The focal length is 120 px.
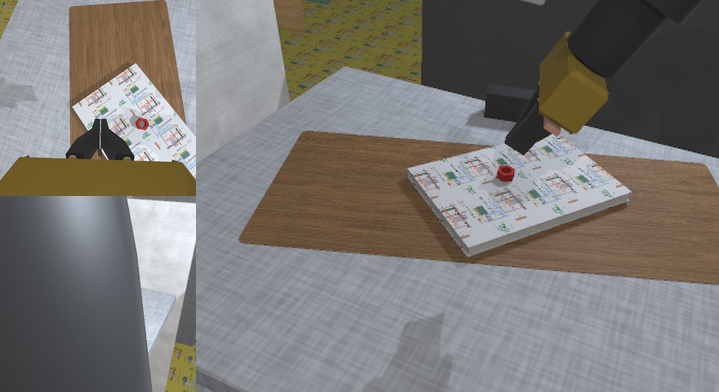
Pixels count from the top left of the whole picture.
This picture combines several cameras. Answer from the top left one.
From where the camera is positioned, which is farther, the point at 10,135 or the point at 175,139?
the point at 10,135

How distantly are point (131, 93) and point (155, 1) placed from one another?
0.227 m

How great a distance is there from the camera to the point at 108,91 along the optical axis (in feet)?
0.779

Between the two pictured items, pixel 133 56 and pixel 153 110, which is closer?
pixel 153 110

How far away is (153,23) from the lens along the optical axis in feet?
0.905

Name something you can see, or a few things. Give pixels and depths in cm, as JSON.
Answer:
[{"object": "nut", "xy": [145, 122], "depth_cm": 21.7}, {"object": "book", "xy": [150, 105], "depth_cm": 23.0}]

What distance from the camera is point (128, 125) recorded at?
0.225 m

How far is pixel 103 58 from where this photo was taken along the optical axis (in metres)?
0.265

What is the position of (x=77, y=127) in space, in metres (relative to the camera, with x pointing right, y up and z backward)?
(-0.040, -0.057, -0.241)

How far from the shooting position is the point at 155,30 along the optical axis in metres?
0.273

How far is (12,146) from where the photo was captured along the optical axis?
9.41 inches

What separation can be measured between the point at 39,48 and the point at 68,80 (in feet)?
0.324

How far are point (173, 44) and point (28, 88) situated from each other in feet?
1.049

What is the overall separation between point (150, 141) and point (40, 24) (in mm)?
339

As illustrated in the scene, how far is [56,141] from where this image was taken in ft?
0.780

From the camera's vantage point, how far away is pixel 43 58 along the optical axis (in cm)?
27.0

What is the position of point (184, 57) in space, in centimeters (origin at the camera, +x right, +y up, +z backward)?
(18.0, 8.4, -25.9)
